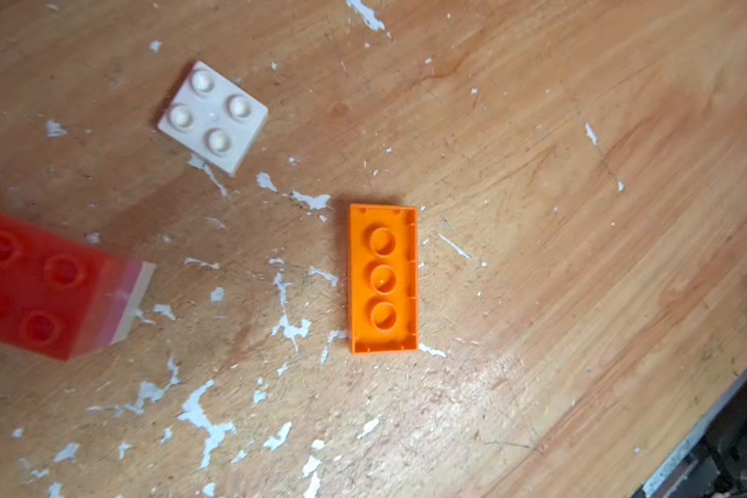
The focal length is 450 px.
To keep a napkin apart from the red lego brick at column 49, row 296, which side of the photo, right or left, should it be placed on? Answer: right
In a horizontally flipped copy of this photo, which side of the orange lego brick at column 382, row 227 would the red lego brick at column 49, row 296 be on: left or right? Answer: right
